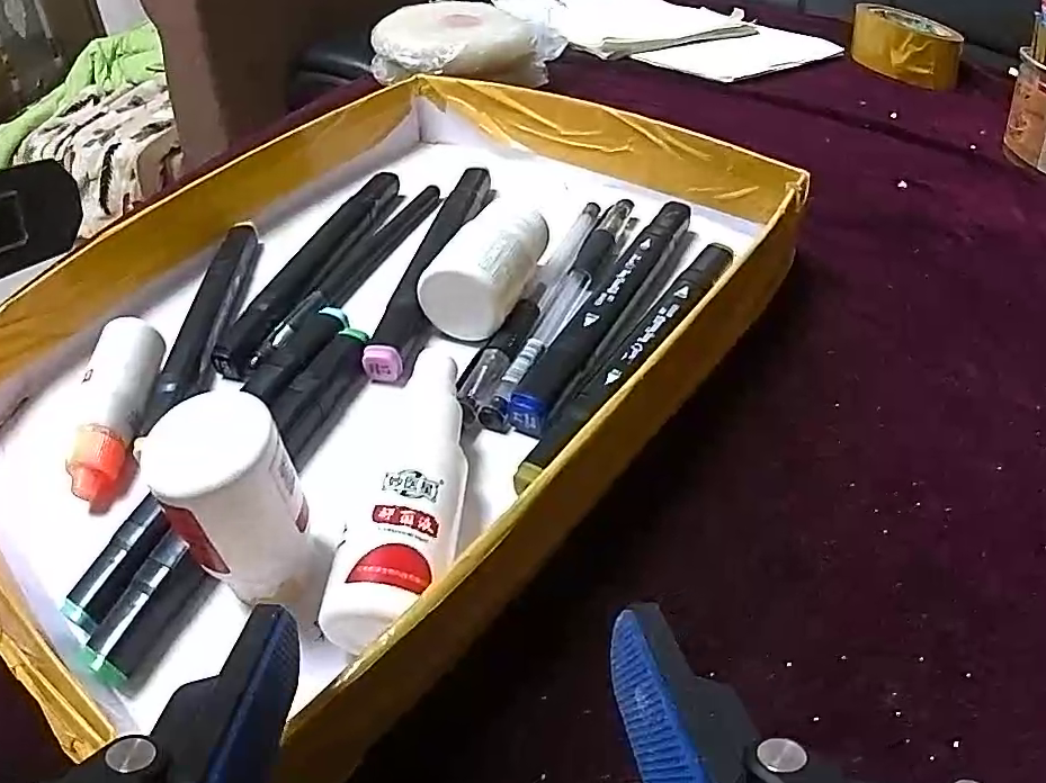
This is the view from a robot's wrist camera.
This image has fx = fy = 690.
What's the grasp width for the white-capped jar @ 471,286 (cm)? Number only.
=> 3.1
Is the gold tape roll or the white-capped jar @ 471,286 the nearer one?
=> white-capped jar
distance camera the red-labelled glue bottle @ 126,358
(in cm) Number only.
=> 23.0
